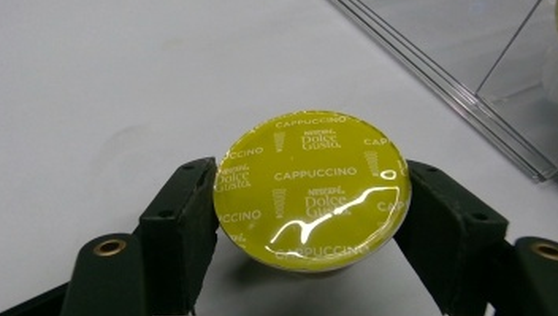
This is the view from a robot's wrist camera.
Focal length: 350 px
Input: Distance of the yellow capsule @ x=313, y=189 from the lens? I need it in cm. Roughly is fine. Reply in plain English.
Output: The distance between the camera and the yellow capsule @ x=313, y=189 comes out to 9 cm.
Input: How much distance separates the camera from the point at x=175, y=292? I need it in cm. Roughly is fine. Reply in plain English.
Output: In this image, the depth of the point at x=175, y=292 is roughly 7 cm.
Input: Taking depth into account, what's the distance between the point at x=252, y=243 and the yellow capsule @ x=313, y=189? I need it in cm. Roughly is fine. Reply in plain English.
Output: The actual distance between the point at x=252, y=243 and the yellow capsule @ x=313, y=189 is close to 2 cm.
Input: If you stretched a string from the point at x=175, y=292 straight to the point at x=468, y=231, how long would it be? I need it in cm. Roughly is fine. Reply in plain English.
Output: The point at x=175, y=292 and the point at x=468, y=231 sit about 6 cm from each other.
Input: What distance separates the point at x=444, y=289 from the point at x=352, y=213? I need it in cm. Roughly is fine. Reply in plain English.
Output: Going straight from the point at x=444, y=289 to the point at x=352, y=213 covers 3 cm.
